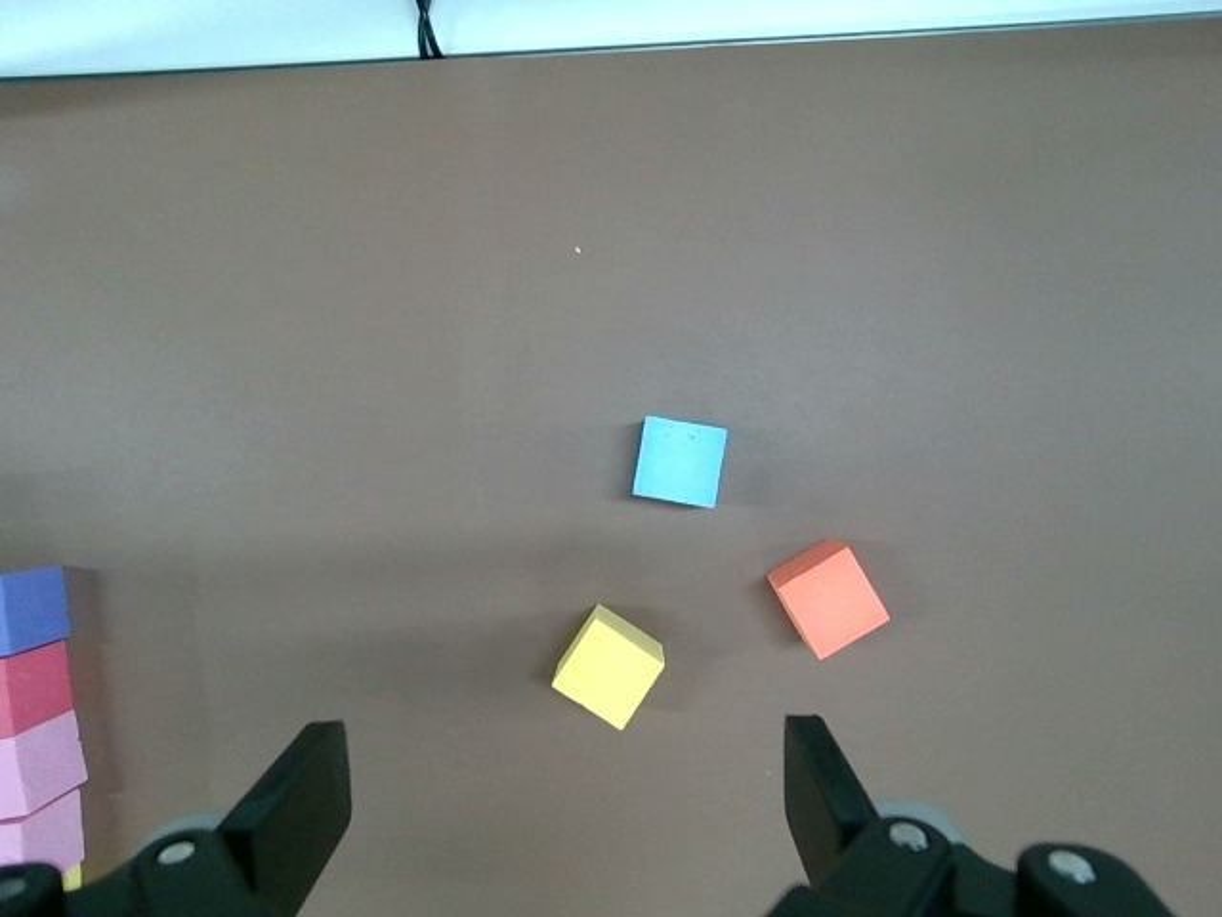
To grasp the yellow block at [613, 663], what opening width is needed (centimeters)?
6.3 cm
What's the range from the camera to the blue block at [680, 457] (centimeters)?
54.2 cm
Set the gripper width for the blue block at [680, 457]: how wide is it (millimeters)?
61 mm
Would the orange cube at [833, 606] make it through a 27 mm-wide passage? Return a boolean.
False
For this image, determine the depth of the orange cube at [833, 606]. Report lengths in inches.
21.5 in
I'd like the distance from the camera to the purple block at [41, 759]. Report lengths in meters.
0.571 m
